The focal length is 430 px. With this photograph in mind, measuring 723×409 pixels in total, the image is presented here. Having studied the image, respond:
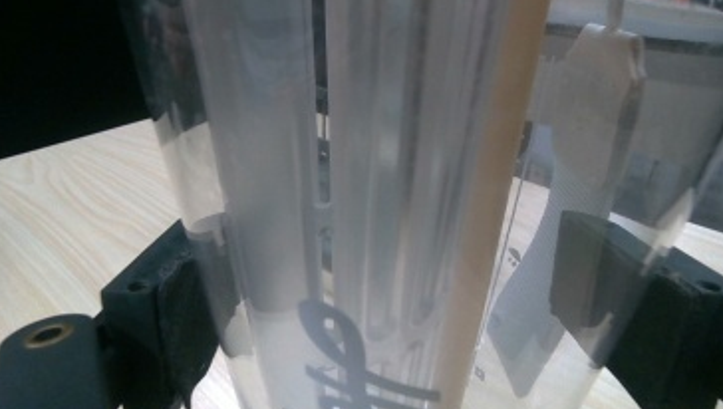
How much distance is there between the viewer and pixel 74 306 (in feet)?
0.942

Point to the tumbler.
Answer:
[364, 189]

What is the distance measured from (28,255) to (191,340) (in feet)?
1.137

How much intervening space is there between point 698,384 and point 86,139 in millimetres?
598

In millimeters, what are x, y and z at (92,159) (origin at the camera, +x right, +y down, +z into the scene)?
(-298, -49, 469)

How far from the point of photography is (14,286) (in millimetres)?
302

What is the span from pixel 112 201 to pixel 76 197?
0.039 m

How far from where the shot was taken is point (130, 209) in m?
0.387

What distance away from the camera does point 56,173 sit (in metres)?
0.442

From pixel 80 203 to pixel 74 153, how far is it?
12.3 cm

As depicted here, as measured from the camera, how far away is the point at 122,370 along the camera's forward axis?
0.066 meters

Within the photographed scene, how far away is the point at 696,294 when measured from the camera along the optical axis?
0.212 feet

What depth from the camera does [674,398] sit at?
0.069m

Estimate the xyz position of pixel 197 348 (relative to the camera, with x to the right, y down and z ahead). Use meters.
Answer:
(-0.029, 0.026, 0.077)

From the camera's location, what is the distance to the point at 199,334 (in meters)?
0.077
